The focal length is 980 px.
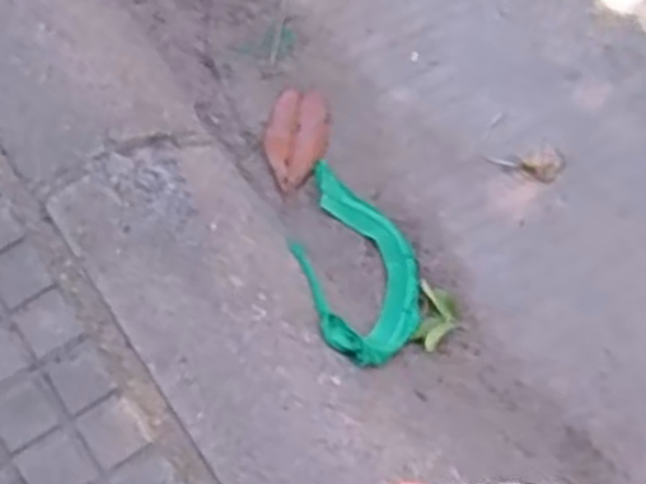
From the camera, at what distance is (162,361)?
0.732m

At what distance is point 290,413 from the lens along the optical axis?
2.362 feet

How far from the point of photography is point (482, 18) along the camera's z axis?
953 mm

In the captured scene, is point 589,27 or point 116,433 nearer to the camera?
point 116,433

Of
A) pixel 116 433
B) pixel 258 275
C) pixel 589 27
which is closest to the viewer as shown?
pixel 116 433

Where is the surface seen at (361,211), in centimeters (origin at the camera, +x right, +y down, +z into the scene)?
(3.4, -2.7, 86.9)

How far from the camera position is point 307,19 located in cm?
95.5

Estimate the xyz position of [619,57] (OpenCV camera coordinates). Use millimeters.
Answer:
(282, -175, 938)

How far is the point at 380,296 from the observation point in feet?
2.737

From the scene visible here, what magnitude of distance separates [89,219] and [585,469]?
439 millimetres

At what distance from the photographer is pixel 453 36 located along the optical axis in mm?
947

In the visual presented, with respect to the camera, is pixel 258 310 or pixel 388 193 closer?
pixel 258 310

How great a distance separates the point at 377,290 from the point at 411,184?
111 mm

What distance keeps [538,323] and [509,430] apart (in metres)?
0.097

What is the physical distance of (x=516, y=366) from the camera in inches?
32.36

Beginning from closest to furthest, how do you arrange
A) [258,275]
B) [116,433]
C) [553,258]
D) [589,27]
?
[116,433]
[258,275]
[553,258]
[589,27]

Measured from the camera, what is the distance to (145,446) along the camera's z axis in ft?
2.317

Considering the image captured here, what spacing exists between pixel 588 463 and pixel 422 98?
360 millimetres

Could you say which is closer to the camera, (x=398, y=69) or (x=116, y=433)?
(x=116, y=433)

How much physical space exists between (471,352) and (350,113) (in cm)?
25.0

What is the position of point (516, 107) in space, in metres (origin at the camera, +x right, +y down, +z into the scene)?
(0.181, -0.126, 0.918)

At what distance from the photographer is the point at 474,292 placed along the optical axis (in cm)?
84.6

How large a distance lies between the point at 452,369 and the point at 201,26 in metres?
0.409
